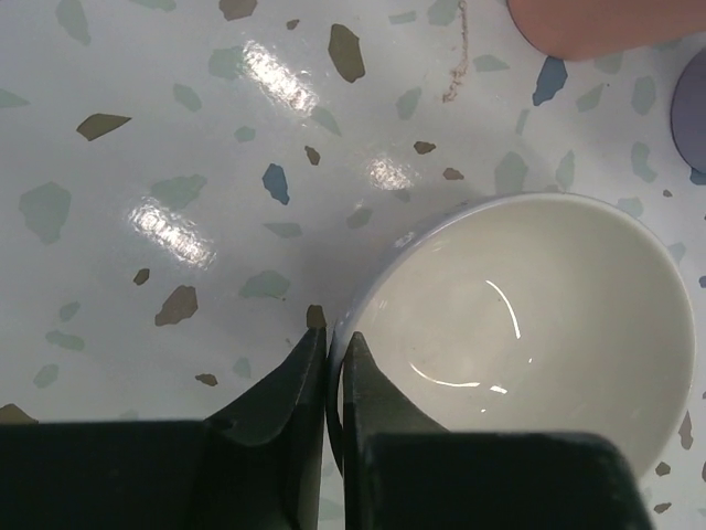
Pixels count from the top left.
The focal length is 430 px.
(1) Guess how far the small cream bowl at (519, 320) is from the lens. Reply in plain English.
Solution: Maybe 7 inches.
(2) How far off is point (609, 109) from whoever took this picture? Reply in plain English.
Solution: It's 7 inches away.
(3) How far off is point (601, 147) from whoever took this picture? Reply in plain English.
Solution: Looks like 7 inches.
(4) Point (167, 186): how much farther than point (202, 466)? Reply in plain English.
Solution: Roughly 5 inches farther from the camera.
(5) Could you estimate how far point (117, 316) is from the camera? Reply in plain English.
Solution: 7 inches.
(6) What is the true 3D distance from the small cream bowl at (519, 320) to point (601, 147)? Reply in plain English.
Solution: Looks like 3 inches.
(7) distance from point (117, 316) to point (374, 331)? Reply in plain English.
Solution: Looks like 4 inches.
(8) How far are point (167, 186) and point (202, 466) from each other? Reply in plain English.
Solution: Estimated: 6 inches.
